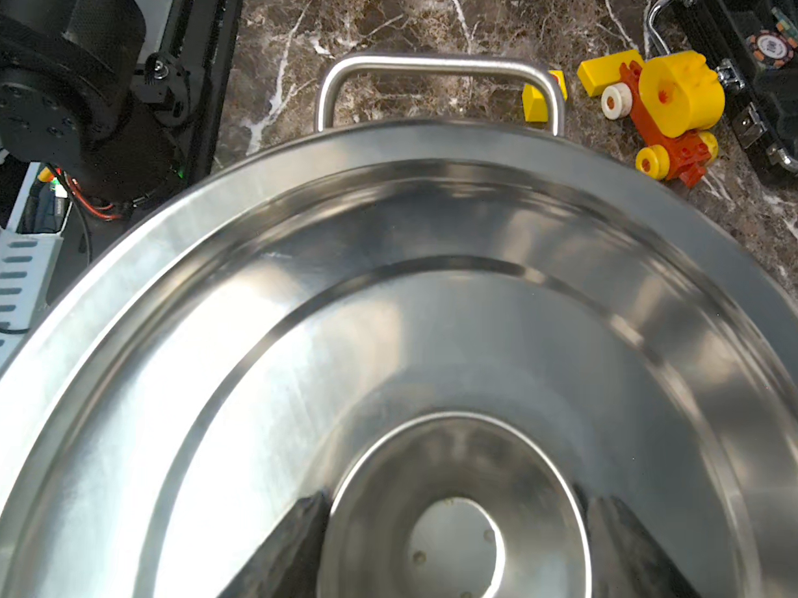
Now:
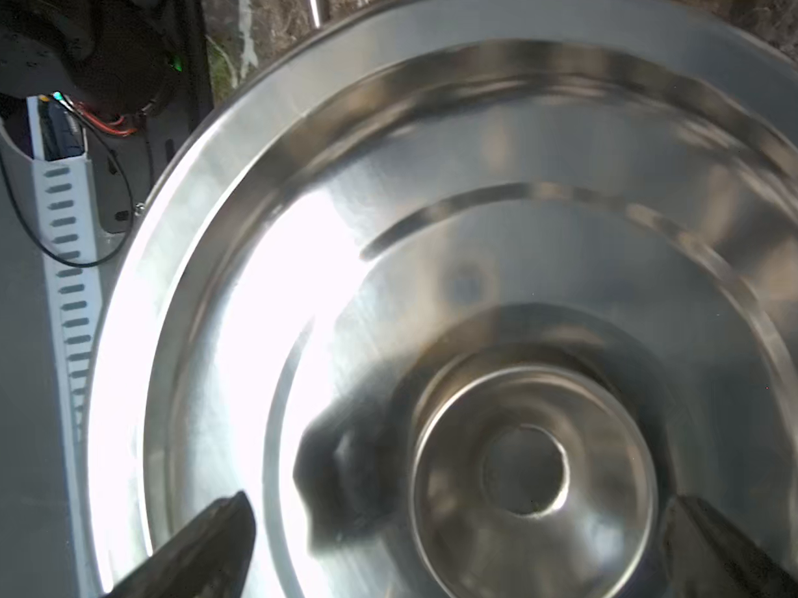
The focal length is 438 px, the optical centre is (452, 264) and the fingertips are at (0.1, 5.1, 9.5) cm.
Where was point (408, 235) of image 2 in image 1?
[355, 291]
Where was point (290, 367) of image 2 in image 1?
[205, 419]
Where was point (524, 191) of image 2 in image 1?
[471, 264]
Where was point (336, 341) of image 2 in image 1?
[263, 392]
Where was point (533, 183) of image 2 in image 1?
[480, 258]
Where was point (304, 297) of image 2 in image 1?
[235, 346]
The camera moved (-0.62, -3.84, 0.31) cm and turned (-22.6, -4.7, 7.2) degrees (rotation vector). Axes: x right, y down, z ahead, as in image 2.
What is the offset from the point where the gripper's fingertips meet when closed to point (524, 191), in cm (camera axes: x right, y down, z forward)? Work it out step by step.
In image 1: (471, 264)
Lens distortion: small
With the camera's turn undone = (471, 264) rotated by (22.6, 4.7, -7.2) degrees = (499, 76)
Parallax in y = 76 − 191 = -115 px
Pixels from centre = 76 − 264 = -188 px
Depth = (focal length × move down − pixels from centre × move ahead) ÷ parallax = (438 × (-3.84) − (-188) × 0.31) ÷ (-115) = (-1681.92 − (-58.28)) ÷ (-115) = -1623.64 ÷ (-115) = 14.1 cm
Right of the camera ≈ 2.3 cm
Down from the camera ≈ -2.2 cm
Offset = (right, down, depth) − fingertips = (2.3, -2.2, 14.1) − (0.1, 5.1, 9.5) = (2.2, -7.3, 4.6) cm
Between the fingers? no
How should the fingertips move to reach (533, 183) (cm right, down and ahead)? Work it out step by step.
In image 1: (480, 258)
Lens distortion: small
With the camera's turn undone = (480, 258) rotated by (22.6, 4.7, -7.2) degrees = (508, 68)
Parallax in y = 68 − 183 = -115 px
Pixels from centre = 68 − 264 = -196 px
Depth = (focal length × move down − pixels from centre × move ahead) ÷ parallax = (438 × (-3.84) − (-196) × 0.31) ÷ (-115) = (-1681.92 − (-60.76)) ÷ (-115) = -1621.16 ÷ (-115) = 14.1 cm
Right of the camera ≈ 2.6 cm
Down from the camera ≈ -2.4 cm
Offset = (right, down, depth) − fingertips = (2.6, -2.4, 14.1) − (0.1, 5.1, 9.5) = (2.5, -7.5, 4.6) cm
Between the fingers? no
